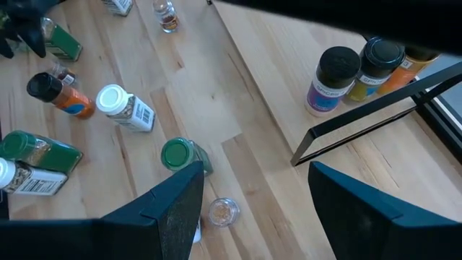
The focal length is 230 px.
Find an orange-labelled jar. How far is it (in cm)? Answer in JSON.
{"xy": [47, 89], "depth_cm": 37.3}
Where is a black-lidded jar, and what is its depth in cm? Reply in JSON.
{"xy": [339, 65], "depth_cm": 26.1}
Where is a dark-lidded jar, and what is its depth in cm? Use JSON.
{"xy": [382, 53], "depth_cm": 26.3}
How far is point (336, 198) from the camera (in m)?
0.081
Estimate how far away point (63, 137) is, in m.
0.461
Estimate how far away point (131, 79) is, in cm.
48.3
